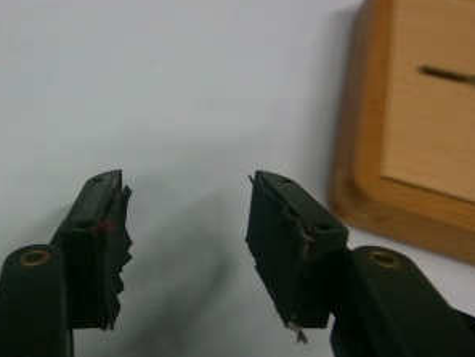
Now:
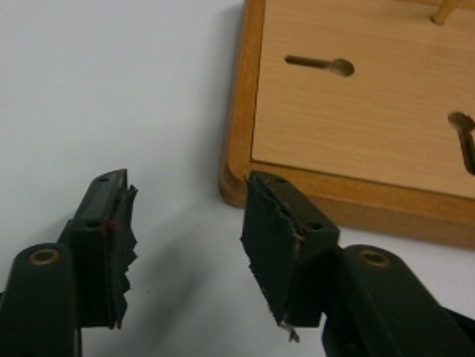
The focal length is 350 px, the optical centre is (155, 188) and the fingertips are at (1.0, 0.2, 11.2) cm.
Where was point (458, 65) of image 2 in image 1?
out of view
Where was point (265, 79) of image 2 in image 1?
[396, 89]
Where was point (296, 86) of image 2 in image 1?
[432, 99]
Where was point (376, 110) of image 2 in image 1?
out of view
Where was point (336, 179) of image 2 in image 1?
out of view
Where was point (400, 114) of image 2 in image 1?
out of view
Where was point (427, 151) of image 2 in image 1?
out of view
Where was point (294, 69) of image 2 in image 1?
[429, 81]
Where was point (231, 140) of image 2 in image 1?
[357, 152]
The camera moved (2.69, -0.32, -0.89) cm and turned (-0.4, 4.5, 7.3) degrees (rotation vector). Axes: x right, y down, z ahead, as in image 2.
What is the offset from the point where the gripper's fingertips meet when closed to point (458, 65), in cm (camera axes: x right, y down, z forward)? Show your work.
In image 1: out of view, so can't triangulate
Depth by eye ≈ 14.2 cm
Right of the camera ≈ 12.4 cm
Down from the camera ≈ -5.1 cm
From the fingertips = (right, down, depth) - fingertips = (12.4, -5.1, 14.2) - (1.0, 0.2, 11.2) = (11.4, -5.3, 3.0) cm
Between the fingers? no
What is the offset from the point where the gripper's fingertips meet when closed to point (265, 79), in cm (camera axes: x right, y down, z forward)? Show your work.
In image 1: (396, 89)
Lens distortion: small
With the camera's turn undone = (396, 89) rotated by (0.4, -4.5, -7.3) degrees = (344, 64)
Shift in x = 344 - 265 = 79 px
Pixels from centre = 344 - 155 = 189 px
Depth = (focal length × move right - pixels from centre × move ahead) / shift = (350 × 2.69 - 189 × (-0.89)) / 79 = (941.5 - (-168.21)) / 79 = 1109.71 / 79 = 14.0 cm
Right of the camera = (x - centre x) × depth / focal length = (265 - 155) × 14.0 / 350 = 4.4 cm
Down from the camera = (y - centre y) × depth / focal length = (79 - 188) × 14.0 / 350 = -4.4 cm
From the fingertips = (right, down, depth) - fingertips = (4.4, -4.4, 14.0) - (1.0, 0.2, 11.2) = (3.4, -4.6, 2.8) cm
Between the fingers? no
